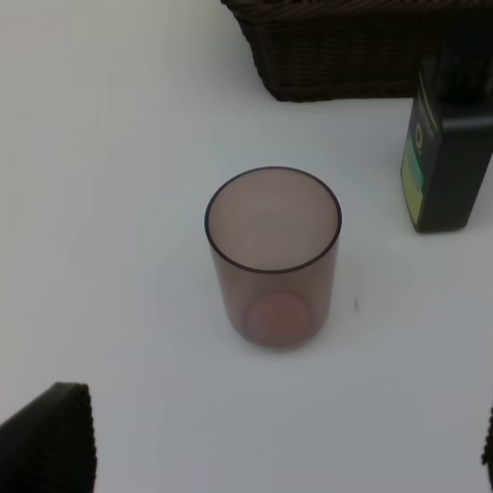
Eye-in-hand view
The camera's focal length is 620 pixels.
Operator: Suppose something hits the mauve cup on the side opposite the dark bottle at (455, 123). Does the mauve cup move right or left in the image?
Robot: Right
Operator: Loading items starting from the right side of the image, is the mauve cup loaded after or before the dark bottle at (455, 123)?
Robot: After
